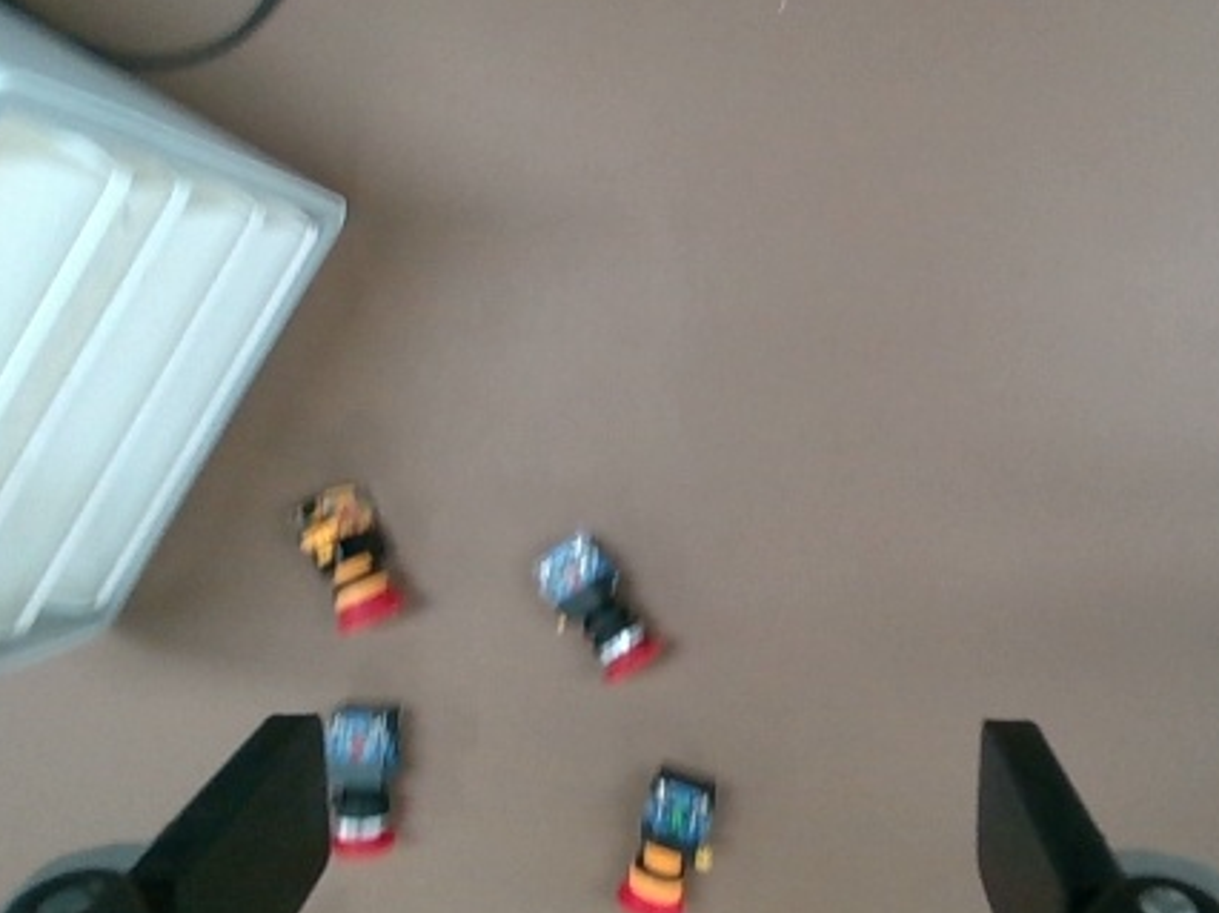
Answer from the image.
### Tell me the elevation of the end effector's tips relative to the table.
I'd estimate 46 cm.

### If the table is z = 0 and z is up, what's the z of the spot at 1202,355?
It's 0 cm up.

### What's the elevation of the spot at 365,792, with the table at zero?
Its height is 2 cm.

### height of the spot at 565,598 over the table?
It's 3 cm up.

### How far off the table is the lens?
The camera is at 62 cm.

